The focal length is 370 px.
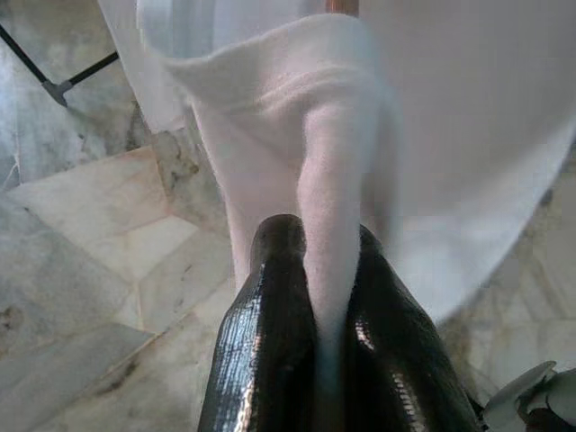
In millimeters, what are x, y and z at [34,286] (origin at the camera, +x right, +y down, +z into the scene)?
(-521, 147, 732)

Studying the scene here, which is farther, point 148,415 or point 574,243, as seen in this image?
point 574,243

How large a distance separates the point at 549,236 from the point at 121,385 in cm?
96.5

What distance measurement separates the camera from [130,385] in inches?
25.43

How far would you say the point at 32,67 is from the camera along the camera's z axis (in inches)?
33.31

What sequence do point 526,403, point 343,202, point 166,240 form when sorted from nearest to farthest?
point 343,202
point 526,403
point 166,240

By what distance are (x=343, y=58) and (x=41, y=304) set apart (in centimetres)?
84.6

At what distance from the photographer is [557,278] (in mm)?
796

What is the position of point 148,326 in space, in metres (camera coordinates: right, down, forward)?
(-0.271, 0.214, 0.691)

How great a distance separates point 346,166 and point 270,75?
3.0cm

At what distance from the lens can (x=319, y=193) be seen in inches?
2.46

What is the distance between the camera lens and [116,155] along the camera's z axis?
2.841 feet

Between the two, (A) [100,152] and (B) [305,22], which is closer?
(B) [305,22]

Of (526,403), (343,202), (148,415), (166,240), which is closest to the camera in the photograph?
(343,202)

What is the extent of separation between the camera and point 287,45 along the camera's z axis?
0.072 meters

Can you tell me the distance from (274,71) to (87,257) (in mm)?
812

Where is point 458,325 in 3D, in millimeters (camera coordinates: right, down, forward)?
(342, 224, 728)

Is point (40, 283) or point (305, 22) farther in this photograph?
point (40, 283)

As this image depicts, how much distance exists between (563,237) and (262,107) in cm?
100.0

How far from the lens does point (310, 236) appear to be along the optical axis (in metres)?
0.063

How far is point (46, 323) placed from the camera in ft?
2.285

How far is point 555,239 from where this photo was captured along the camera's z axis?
835mm

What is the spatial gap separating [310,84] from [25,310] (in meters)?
0.856
